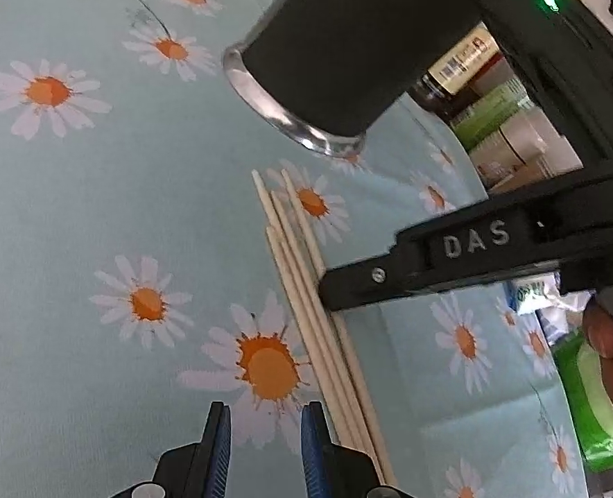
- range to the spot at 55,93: 17 centimeters
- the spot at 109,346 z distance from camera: 13 centimeters
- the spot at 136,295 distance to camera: 14 centimeters
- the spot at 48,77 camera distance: 17 centimeters
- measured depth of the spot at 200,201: 19 centimeters
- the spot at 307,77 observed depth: 24 centimeters
